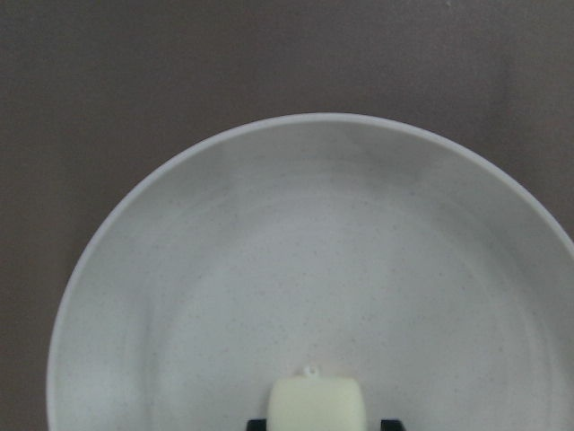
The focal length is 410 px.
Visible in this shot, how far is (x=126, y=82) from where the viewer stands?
0.585ft

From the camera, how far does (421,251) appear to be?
16.2cm

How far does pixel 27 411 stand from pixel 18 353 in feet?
0.09

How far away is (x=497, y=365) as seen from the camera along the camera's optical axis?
0.16 meters

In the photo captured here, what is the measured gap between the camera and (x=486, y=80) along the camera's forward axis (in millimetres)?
164

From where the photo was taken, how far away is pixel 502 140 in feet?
0.54

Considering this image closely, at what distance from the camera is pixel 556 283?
147 mm

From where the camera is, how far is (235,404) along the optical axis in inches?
6.57

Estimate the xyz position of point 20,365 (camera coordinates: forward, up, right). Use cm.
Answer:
(18.3, -6.7, -11.9)

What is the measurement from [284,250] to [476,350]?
8.4cm

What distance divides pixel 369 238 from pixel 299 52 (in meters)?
0.08

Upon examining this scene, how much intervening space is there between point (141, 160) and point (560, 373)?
0.18 meters

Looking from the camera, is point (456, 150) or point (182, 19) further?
point (182, 19)

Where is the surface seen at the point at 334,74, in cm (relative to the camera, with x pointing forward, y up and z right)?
(17.0, 5.7, 1.9)

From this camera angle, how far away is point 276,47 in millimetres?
172

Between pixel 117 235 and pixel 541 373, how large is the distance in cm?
16.5

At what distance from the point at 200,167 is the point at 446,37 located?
0.11 meters

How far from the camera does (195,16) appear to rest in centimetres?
17.5

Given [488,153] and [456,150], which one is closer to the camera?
[456,150]

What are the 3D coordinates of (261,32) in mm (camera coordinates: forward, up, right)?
(173, 75, -11)

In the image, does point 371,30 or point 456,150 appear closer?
point 456,150
